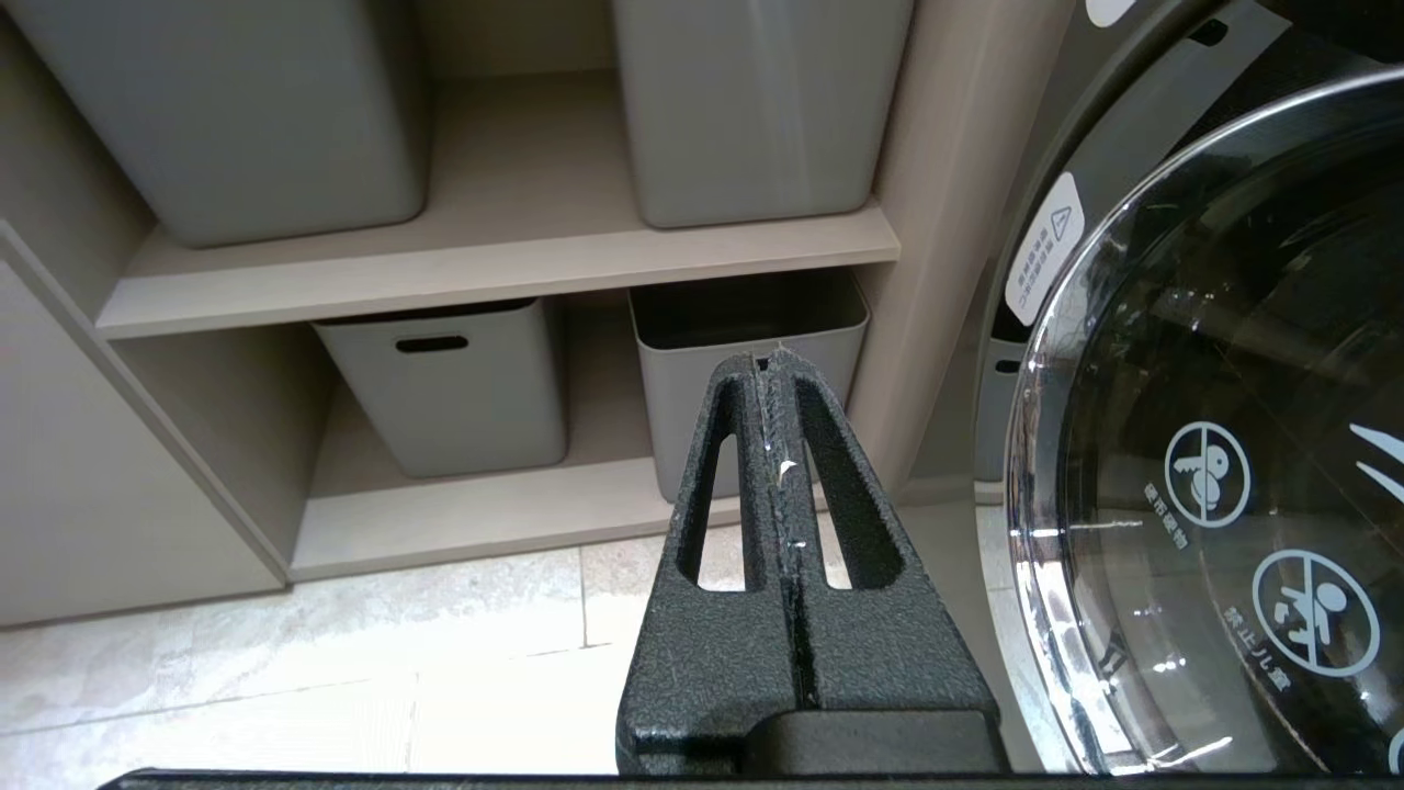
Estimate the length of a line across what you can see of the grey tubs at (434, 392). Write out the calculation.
True size ≈ 24.0 cm
Edge pixels: (357, 401), (561, 379)
Apparent size = √((561 − 357)² + (401 − 379)²) = 205 px
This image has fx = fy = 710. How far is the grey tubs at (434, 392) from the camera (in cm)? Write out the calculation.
Depth = focal length × true size ÷ apparent size = 710 × 24.0 ÷ 205 = 83.1 cm
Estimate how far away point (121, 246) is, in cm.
63.7
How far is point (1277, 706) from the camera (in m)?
0.323
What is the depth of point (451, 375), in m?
0.828
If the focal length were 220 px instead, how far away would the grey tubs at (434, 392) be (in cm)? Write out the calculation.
Depth = focal length × true size ÷ apparent size = 220 × 24.0 ÷ 205 = 25.8 cm
